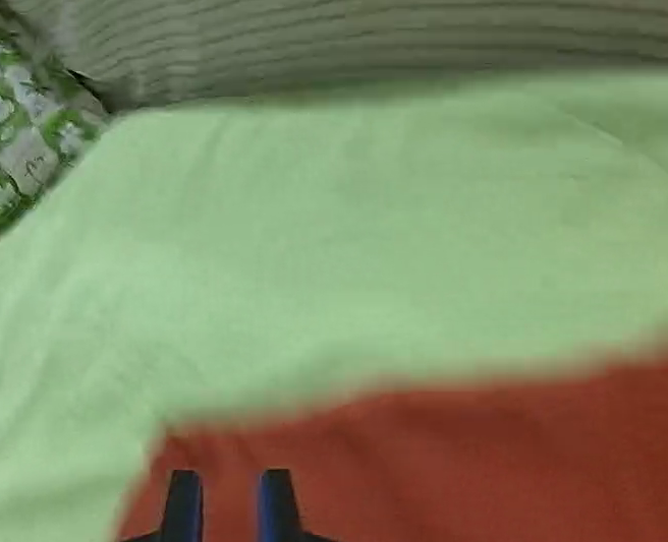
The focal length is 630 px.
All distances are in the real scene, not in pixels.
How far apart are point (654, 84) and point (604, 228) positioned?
0.198 ft

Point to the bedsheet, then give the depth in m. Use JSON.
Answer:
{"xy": [231, 266], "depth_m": 0.265}

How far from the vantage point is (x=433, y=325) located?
209 millimetres

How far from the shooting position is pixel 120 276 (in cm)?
29.5

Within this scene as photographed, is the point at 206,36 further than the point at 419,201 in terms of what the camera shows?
Yes

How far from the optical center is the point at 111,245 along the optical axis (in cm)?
31.3

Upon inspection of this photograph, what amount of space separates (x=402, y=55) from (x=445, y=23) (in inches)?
1.11

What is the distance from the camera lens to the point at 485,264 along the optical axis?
21.4 centimetres

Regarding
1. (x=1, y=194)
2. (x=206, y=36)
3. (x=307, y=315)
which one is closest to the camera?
(x=307, y=315)

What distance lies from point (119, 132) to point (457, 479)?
0.312 metres

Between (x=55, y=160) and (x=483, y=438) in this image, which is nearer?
(x=483, y=438)

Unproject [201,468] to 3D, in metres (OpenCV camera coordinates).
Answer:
(-0.044, 0.067, 0.201)

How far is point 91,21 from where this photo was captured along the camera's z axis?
34.3 centimetres

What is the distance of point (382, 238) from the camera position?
241 mm

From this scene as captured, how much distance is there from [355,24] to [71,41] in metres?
0.212

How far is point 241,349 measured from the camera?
23.5 centimetres

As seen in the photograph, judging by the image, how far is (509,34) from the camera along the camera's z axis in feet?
0.752

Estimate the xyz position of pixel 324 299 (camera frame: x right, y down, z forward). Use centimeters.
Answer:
(-0.4, 1.1, 23.4)
